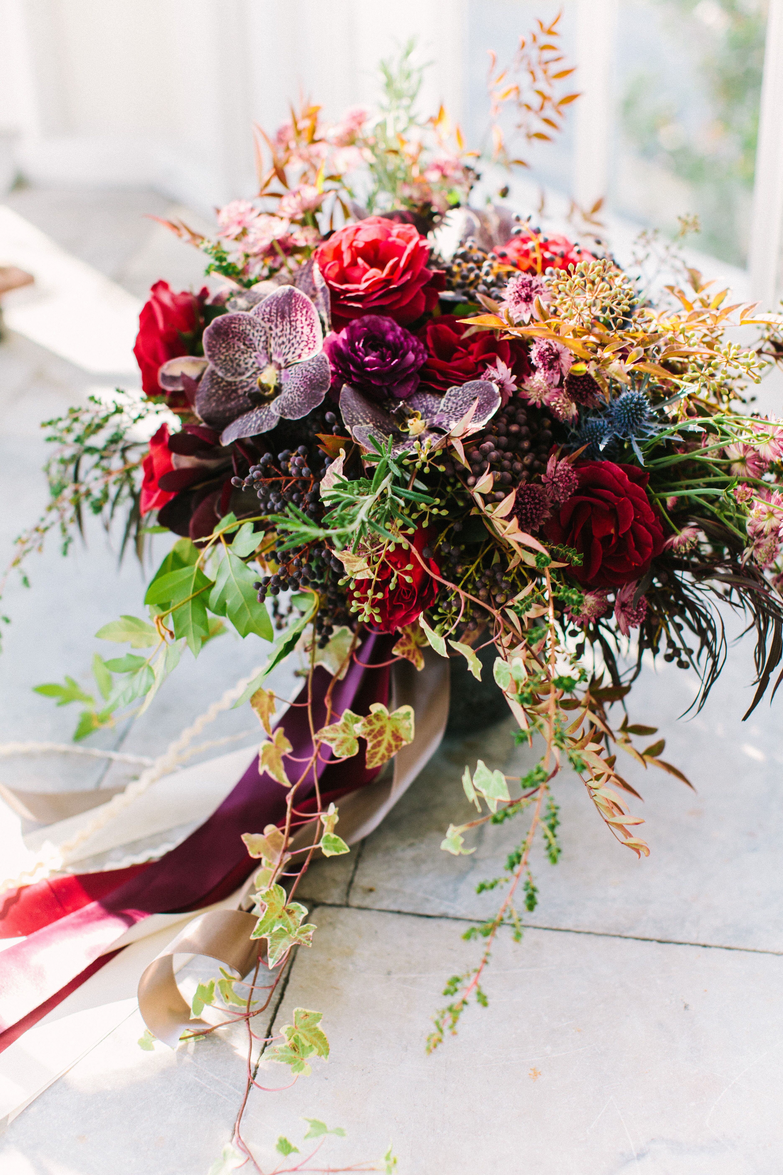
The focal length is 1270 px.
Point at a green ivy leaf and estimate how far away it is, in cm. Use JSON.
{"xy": [239, 598], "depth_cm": 68.0}
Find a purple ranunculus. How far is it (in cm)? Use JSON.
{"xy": [376, 357], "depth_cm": 68.3}
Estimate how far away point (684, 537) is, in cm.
68.6
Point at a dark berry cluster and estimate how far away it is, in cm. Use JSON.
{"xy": [512, 445], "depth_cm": 68.6}
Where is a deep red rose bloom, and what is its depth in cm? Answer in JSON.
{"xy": [378, 272], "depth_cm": 71.0}
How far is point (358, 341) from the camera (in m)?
0.688
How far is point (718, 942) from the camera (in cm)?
73.7
